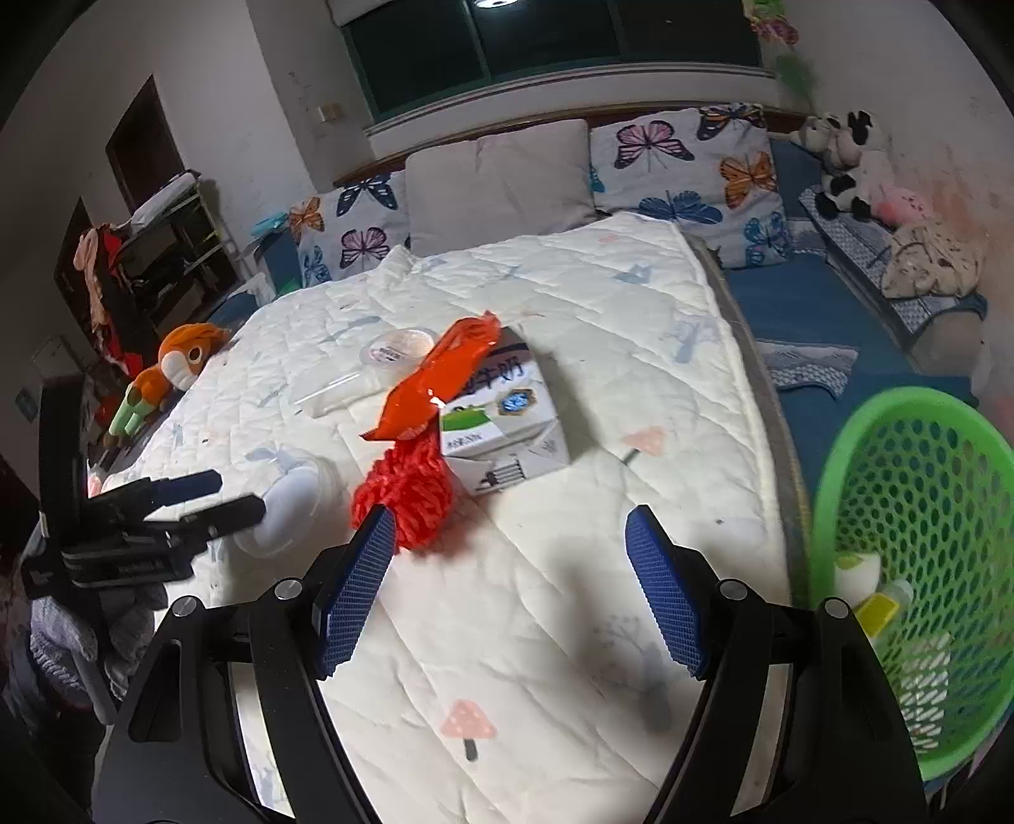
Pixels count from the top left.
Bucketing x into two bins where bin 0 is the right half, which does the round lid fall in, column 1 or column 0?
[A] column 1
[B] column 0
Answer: A
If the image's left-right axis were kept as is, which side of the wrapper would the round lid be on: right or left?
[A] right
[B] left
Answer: B
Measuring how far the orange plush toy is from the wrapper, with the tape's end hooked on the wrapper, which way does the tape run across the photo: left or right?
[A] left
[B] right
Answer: A
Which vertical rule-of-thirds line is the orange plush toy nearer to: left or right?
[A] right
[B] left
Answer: B
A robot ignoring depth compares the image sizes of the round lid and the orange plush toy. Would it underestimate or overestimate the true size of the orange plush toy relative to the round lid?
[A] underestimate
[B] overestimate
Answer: A
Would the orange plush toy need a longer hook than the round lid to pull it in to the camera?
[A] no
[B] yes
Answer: B
